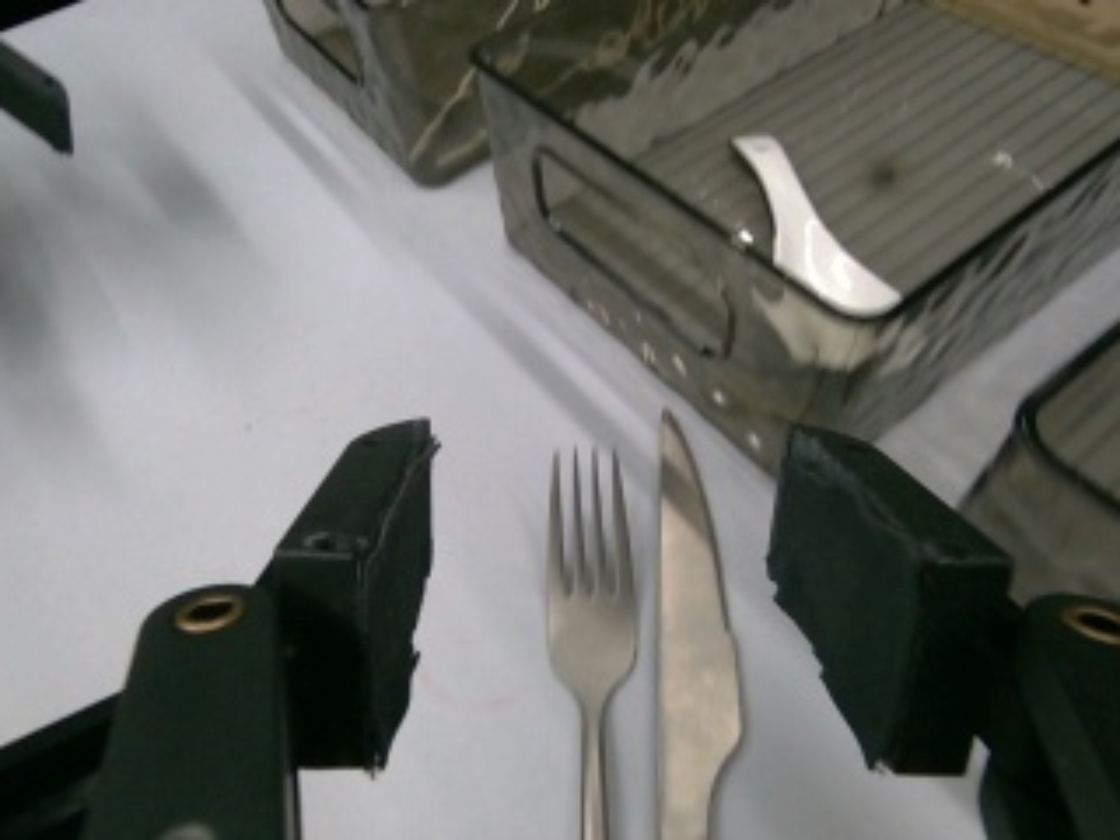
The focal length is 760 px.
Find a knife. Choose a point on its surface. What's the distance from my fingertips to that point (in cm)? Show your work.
Where the fingertips would meet: at (587, 464), depth ≈ 11.2 cm
Knife: at (694, 642), depth ≈ 19.9 cm
Ahead = object depth − fingertip depth = 19.9 − 11.2 = 8.7 cm
Right of the fingertips ≈ 3.5 cm
Down from the fingertips ≈ 5.2 cm
Total distance = √(ahead² + right² + down²) = √(8.7² + 3.5² + 5.2²) = 10.7 cm
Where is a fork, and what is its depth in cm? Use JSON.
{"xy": [593, 593], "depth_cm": 20.9}
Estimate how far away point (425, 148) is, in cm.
30.1
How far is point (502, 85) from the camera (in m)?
0.220
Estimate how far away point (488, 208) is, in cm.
30.6
